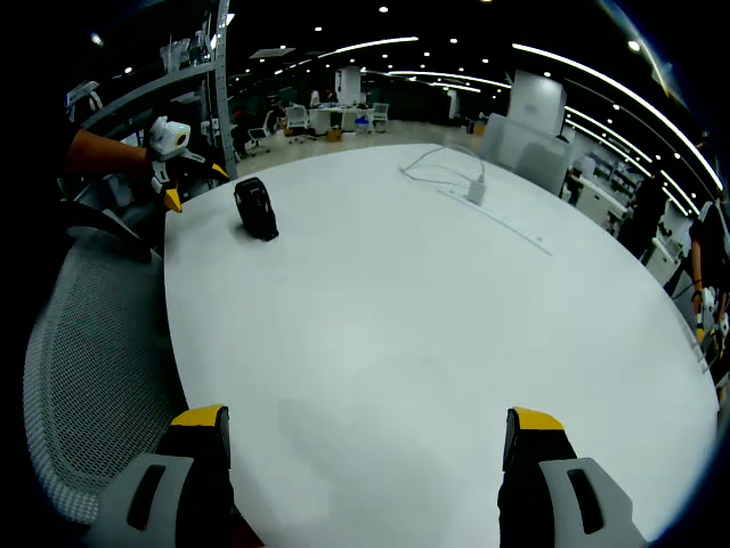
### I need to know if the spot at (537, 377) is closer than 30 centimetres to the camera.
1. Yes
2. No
1. Yes

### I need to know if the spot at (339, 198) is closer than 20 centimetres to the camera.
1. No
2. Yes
1. No

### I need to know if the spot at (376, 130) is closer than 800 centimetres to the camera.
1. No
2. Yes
2. Yes

